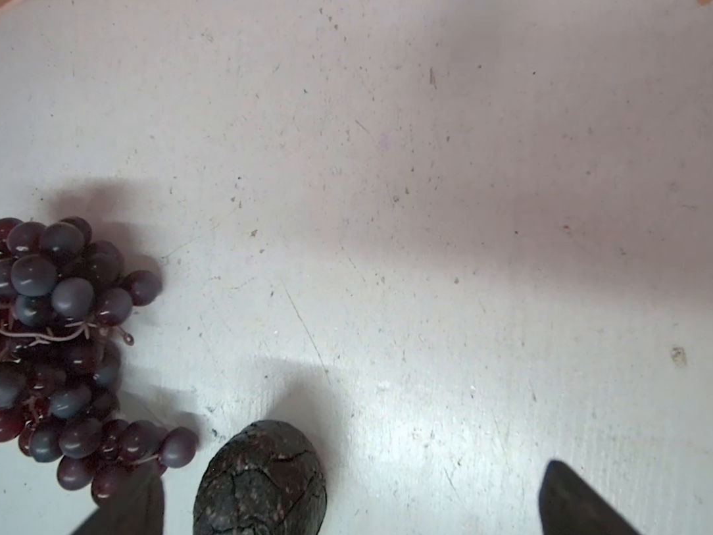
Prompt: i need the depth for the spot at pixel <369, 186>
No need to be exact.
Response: 8 inches

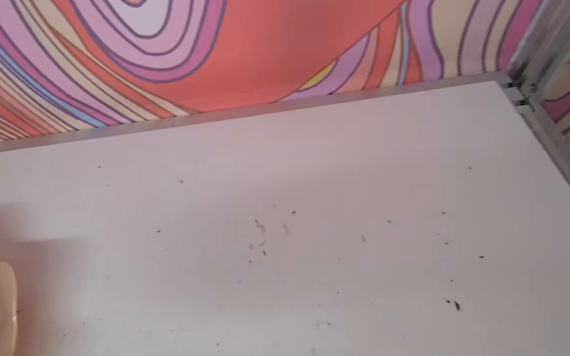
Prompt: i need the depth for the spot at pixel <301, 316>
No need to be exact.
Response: 14 inches

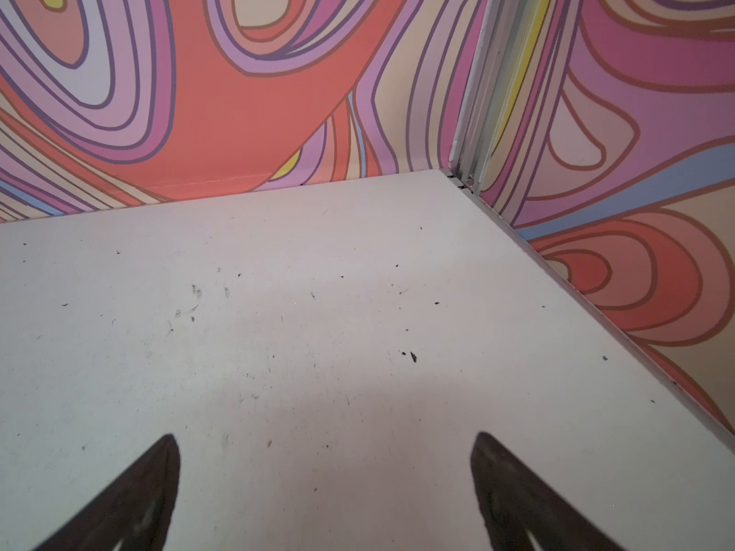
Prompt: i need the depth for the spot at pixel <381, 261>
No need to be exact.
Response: 11 inches

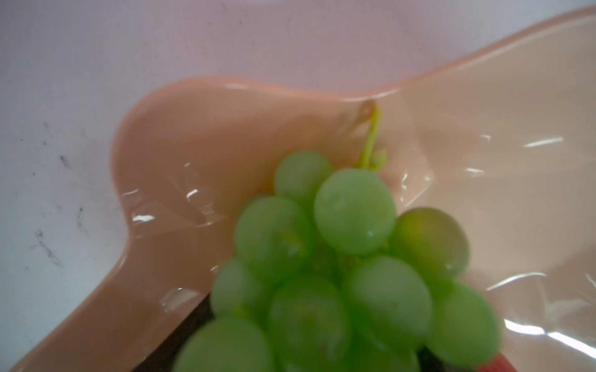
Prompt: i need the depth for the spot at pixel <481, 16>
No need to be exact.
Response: 4 inches

